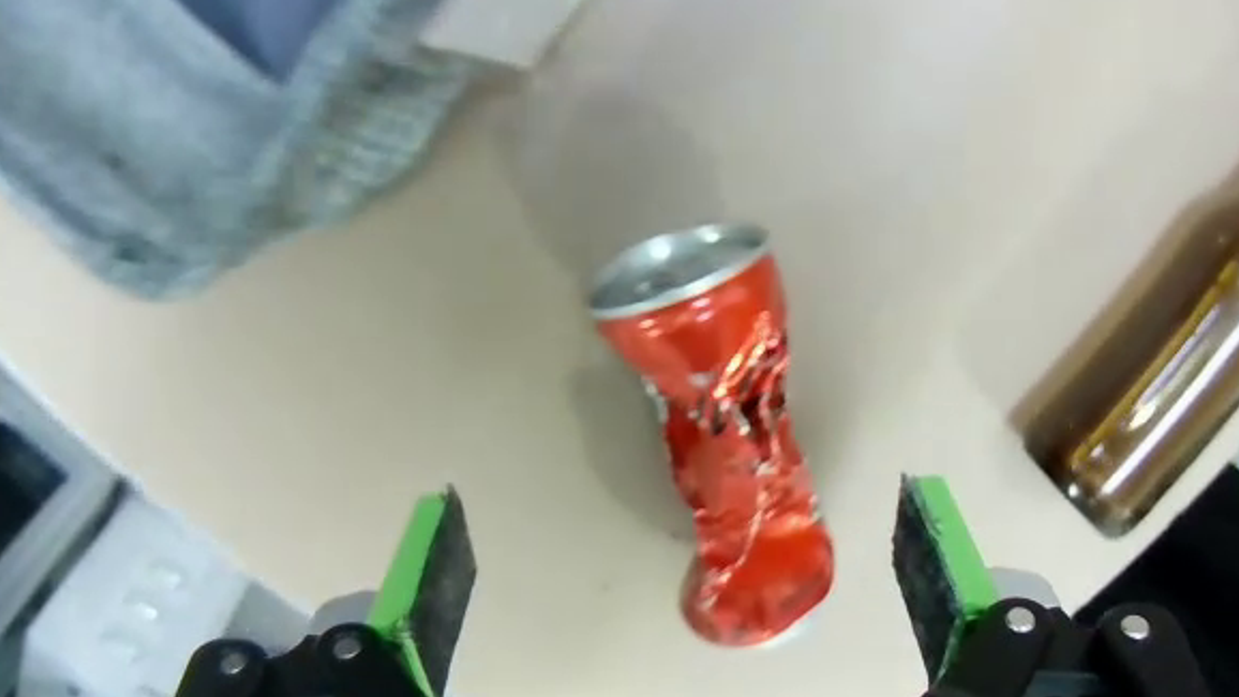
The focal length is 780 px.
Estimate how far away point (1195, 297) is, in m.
0.217
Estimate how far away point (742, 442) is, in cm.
19.7
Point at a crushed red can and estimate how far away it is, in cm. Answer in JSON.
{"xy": [689, 305], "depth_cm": 18.3}
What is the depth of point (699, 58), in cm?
21.1
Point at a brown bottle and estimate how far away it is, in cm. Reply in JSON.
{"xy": [1175, 365], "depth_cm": 21.2}
